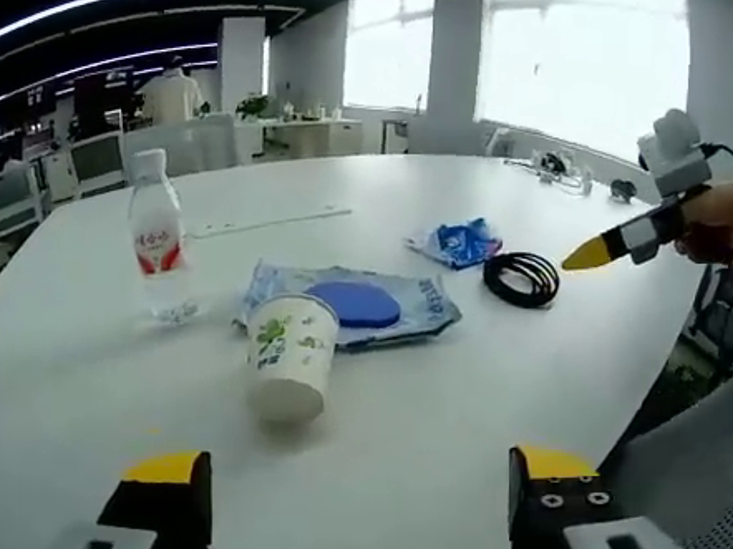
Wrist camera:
Reading this photo right to left, which comes first, the paper cup at <291, 357> or the blue packet at <458, 242>?
A. the blue packet
B. the paper cup
A.

To stop the blue packet at <458, 242> from being pushed sideways into the paper cup at <291, 357>, which side of the blue packet at <458, 242> should a stopper go on, right or left, as the camera sees it?
A. right
B. left
B.

